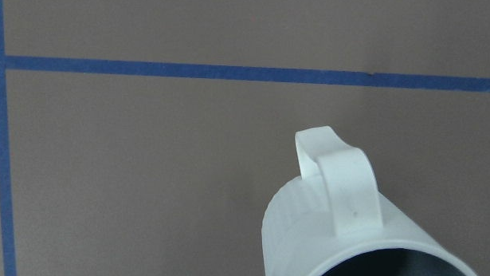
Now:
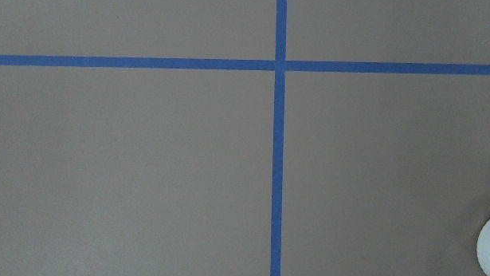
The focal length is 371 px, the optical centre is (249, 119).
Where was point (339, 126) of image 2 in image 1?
[79, 142]
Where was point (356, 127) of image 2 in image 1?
[100, 143]
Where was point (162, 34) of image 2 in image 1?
out of view
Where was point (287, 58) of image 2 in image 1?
[6, 52]
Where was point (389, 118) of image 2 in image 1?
[141, 134]
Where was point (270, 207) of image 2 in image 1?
[0, 237]
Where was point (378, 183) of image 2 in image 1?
[130, 214]
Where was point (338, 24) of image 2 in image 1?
[70, 7]
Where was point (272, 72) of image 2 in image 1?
out of view
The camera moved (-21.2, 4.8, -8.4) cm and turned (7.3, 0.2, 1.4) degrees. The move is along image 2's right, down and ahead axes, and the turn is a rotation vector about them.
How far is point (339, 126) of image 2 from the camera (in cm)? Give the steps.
In image 1: (79, 142)
Lens distortion: small
Without the rotation = (79, 142) rotated by (-7.3, -0.2, -1.4) degrees = (76, 194)
Parallax in x = 76 − 339 = -263 px
Pixels from centre = 76 − 249 = -173 px
Depth = (focal length × move right − pixels from centre × move ahead) / parallax = (371 × (-21.2) − (-173) × (-8.4)) / (-263) = (-7865.2 − 1453.2) / (-263) = -9318.4 / (-263) = 35.4 cm
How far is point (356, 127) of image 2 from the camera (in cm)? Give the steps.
In image 1: (100, 143)
Lens distortion: small
Without the rotation = (100, 143) rotated by (-7.3, -0.2, -1.4) degrees = (97, 195)
Parallax in x = 97 − 356 = -259 px
Pixels from centre = 97 − 249 = -152 px
Depth = (focal length × move right − pixels from centre × move ahead) / parallax = (371 × (-21.2) − (-152) × (-8.4)) / (-259) = (-7865.2 − 1276.8) / (-259) = -9142 / (-259) = 35.3 cm
